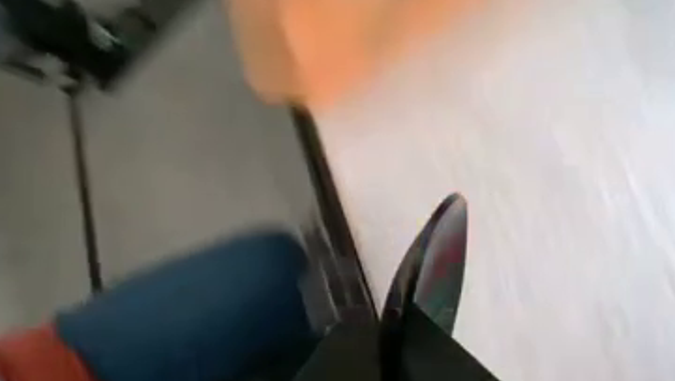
### Tell me whether the spot at (439, 179) is closer to the camera than the spot at (657, 55). Write 1 for yes and 0 for no.
0

### Is the spot at (569, 85) out past 200 millimeters from the camera? Write 1 for yes and 0 for no.
1

### Identify the one closer to the camera: the spot at (182, 109) or the spot at (387, 207). Reply in plain English.
Looking at the spot at (182, 109) and the spot at (387, 207), what sits nearer the lens is the spot at (387, 207).

### What is the depth value of the spot at (175, 30)? Reply in plain English.
The estimated depth of the spot at (175, 30) from the camera is 741 millimeters.

### Judging from the image, how far is the spot at (182, 109) from the spot at (387, 207)? Reply in plain English.
The spot at (182, 109) and the spot at (387, 207) are 1665 millimeters apart.

### Are the camera and the spot at (199, 128) separated by more than 1000 millimeters? Write 1 for yes and 0 for no.
1

### If you measured straight from the spot at (175, 30) to the spot at (657, 55) with a ruler, what would you get? Reply in plain English.
The distance from the spot at (175, 30) to the spot at (657, 55) is 536 millimeters.

